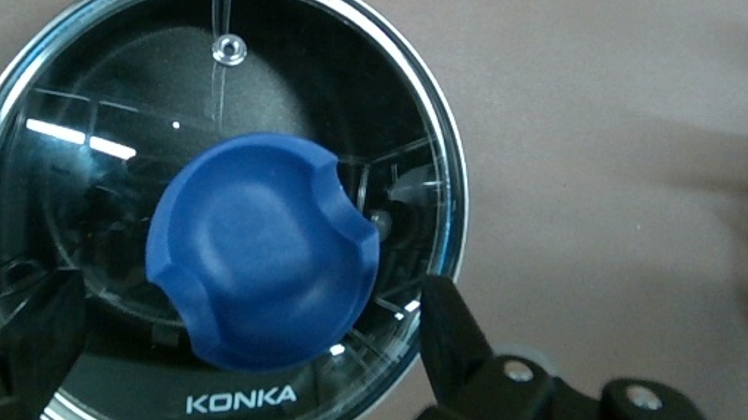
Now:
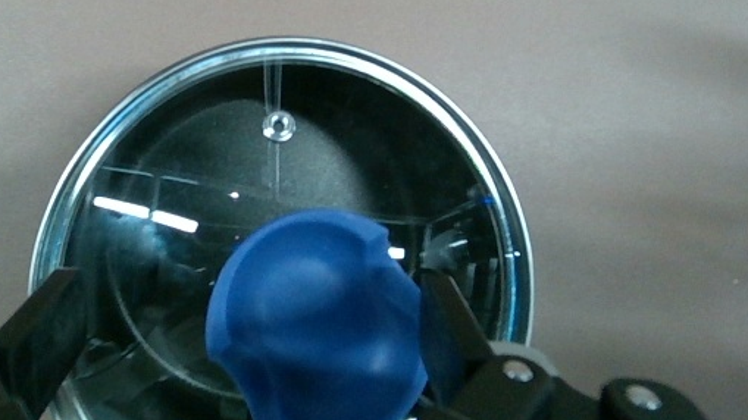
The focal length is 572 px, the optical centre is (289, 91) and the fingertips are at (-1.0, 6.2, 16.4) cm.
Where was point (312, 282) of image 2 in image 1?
[256, 208]
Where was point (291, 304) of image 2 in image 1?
[235, 230]
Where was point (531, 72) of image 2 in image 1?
[477, 20]
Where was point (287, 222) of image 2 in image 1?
[233, 145]
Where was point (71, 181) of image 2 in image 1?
[0, 97]
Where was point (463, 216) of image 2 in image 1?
[401, 158]
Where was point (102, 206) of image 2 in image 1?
[34, 129]
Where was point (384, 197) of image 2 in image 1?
[325, 135]
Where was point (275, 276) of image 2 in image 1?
[219, 202]
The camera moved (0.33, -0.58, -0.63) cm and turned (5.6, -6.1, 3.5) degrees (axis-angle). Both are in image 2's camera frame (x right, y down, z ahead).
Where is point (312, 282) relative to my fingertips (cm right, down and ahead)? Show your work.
Match in image 1: (256, 208)
Lens distortion: small
With the camera's turn undone = (256, 208) rotated by (-5.6, 6.1, -3.5) degrees = (326, 268)
Shift in x = 326 - 312 = 14 px
Pixels from centre = 326 - 289 = 37 px
Depth = (focal length × move right - pixels from centre × move ahead) / shift = (572 × 0.33 - 37 × (-0.63)) / 14 = (188.76 - (-23.31)) / 14 = 212.07 / 14 = 15.1 cm
Right of the camera = (x - centre x) × depth / focal length = (312 - 289) × 15.1 / 572 = 0.6 cm
Down from the camera = (y - centre y) × depth / focal length = (282 - 91) × 15.1 / 572 = 5.0 cm
Offset = (right, down, depth) - fingertips = (0.6, 5.0, 15.1) - (-1.0, 6.2, 16.4) = (1.6, -1.2, -1.3) cm
If I closed now, would that point be between the fingertips? maybe
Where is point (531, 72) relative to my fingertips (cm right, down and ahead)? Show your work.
Match in image 1: (477, 20)
Lens distortion: small
With the camera's turn undone = (477, 20) rotated by (-5.6, 6.1, -3.5) degrees = (542, 61)
Shift in x = 542 - 531 = 11 px
Pixels from centre = 542 - 289 = 253 px
Depth = (focal length × move right - pixels from centre × move ahead) / shift = (572 × 0.33 - 253 × (-0.63)) / 11 = (188.76 - (-159.39)) / 11 = 348.15 / 11 = 31.6 cm
Right of the camera = (x - centre x) × depth / focal length = (531 - 289) × 31.6 / 572 = 13.4 cm
Down from the camera = (y - centre y) × depth / focal length = (72 - 91) × 31.6 / 572 = -1.0 cm
Offset = (right, down, depth) - fingertips = (13.4, -1.0, 31.6) - (-1.0, 6.2, 16.4) = (14.4, -7.2, 15.2) cm
If I closed now, would that point be between the fingertips? no
